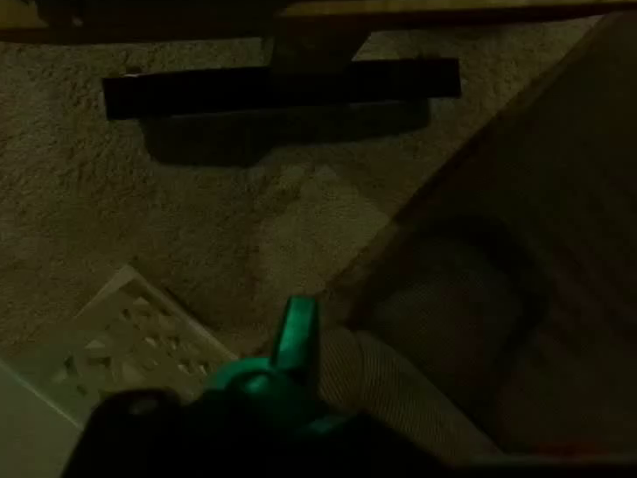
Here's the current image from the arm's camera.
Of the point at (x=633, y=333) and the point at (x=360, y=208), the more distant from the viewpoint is the point at (x=360, y=208).
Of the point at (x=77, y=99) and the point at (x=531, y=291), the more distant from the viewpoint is the point at (x=77, y=99).
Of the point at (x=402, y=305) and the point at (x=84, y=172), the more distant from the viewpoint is the point at (x=84, y=172).
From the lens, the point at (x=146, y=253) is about 1.25 meters away.
